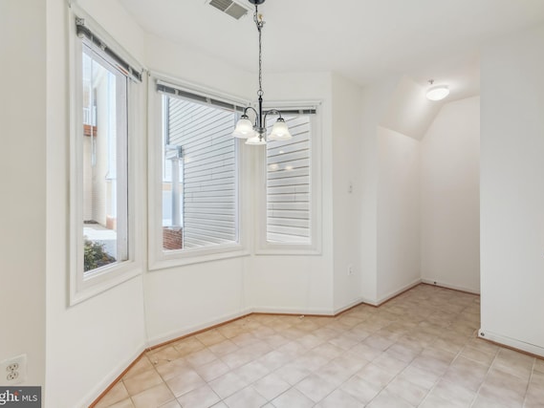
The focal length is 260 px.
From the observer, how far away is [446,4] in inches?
74.9

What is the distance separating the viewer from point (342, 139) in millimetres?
3085

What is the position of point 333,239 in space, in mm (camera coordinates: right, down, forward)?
(697, 400, 2967)

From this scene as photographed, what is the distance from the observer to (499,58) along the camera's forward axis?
2.30 meters

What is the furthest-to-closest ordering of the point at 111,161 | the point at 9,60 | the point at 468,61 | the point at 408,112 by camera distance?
1. the point at 408,112
2. the point at 468,61
3. the point at 111,161
4. the point at 9,60

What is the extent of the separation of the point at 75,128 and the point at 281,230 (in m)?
2.12

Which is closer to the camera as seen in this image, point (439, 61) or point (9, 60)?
point (9, 60)

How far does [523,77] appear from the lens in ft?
7.12

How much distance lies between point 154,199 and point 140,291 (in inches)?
31.3

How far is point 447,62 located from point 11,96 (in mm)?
3514

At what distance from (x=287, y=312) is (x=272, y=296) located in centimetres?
24

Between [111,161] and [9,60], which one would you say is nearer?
[9,60]

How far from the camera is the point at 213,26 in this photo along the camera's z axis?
86.6 inches

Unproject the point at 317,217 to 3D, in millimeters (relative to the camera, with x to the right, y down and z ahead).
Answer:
(529, 153, 3003)

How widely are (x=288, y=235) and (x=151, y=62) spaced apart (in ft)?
7.13

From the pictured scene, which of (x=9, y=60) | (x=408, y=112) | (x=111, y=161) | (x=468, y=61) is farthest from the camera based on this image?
(x=408, y=112)

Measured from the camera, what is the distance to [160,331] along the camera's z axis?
2.41 metres

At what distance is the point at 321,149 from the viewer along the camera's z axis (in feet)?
9.79

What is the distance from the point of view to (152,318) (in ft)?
7.77

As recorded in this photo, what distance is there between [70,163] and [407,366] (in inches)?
107

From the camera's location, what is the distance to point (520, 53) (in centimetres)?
219

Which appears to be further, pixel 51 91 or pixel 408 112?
pixel 408 112

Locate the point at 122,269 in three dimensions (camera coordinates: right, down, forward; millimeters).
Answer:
(-1141, 506, 2070)
